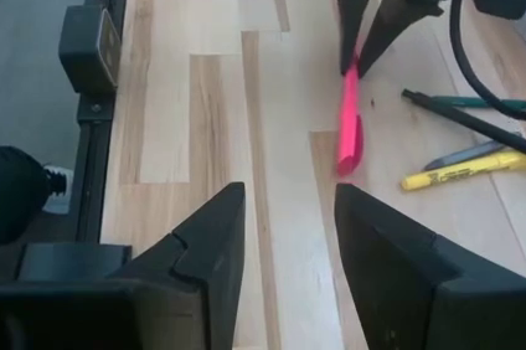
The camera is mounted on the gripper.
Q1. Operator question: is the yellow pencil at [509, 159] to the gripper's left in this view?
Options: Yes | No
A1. No

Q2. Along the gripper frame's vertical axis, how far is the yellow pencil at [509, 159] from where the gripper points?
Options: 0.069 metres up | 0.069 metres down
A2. 0.069 metres down

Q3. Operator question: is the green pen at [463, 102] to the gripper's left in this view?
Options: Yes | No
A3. No

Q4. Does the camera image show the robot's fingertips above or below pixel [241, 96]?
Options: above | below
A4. below

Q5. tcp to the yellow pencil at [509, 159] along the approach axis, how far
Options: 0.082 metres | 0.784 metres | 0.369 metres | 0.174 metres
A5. 0.174 metres

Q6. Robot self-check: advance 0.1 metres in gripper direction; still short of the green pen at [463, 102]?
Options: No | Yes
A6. Yes

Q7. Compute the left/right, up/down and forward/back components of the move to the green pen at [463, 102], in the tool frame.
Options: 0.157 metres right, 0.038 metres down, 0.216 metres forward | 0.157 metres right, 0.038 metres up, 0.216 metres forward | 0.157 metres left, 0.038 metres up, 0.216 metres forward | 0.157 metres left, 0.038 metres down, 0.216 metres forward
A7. 0.157 metres right, 0.038 metres down, 0.216 metres forward

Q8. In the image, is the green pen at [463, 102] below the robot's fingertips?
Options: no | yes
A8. no

